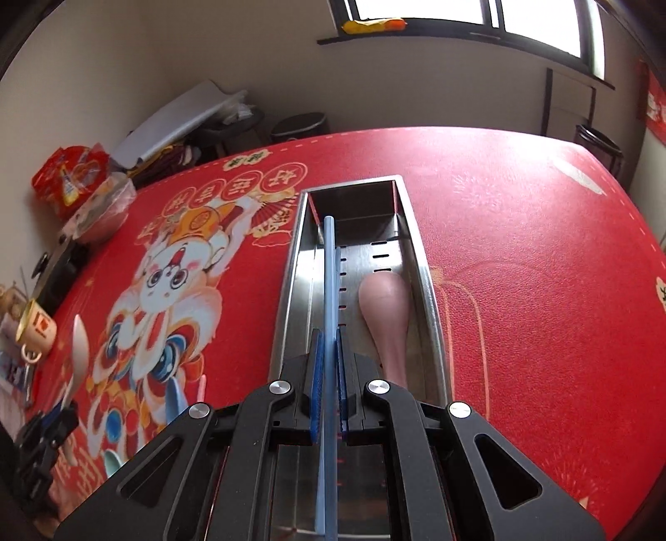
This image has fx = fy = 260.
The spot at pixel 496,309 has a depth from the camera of 164 mm.
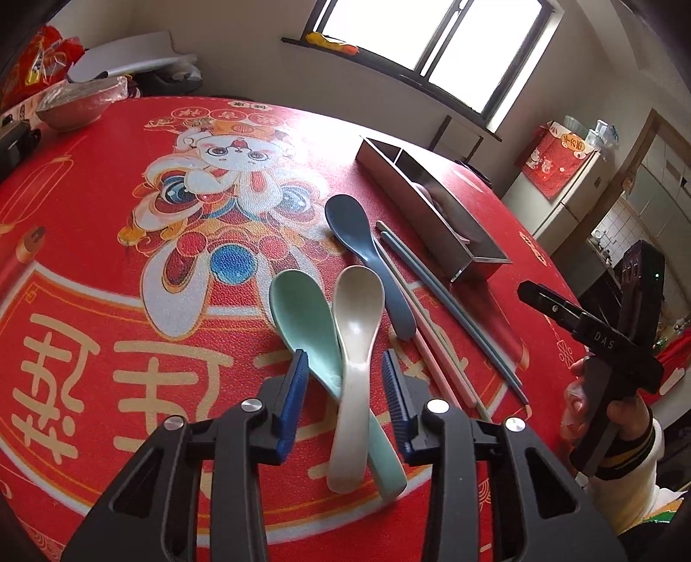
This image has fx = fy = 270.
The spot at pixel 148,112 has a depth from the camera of 301 mm.
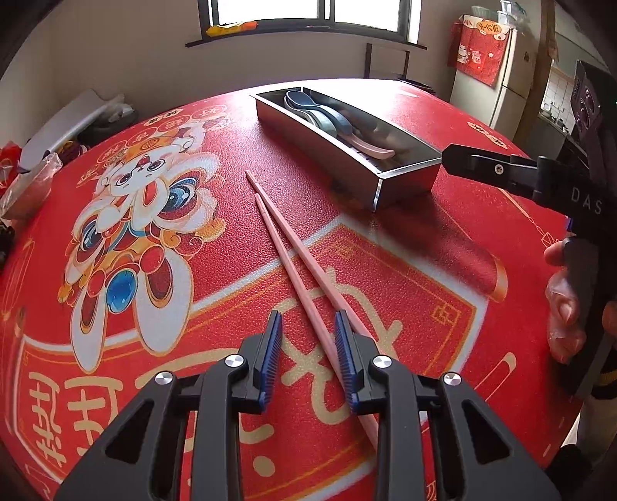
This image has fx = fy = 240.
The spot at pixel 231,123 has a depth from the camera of 315 mm.
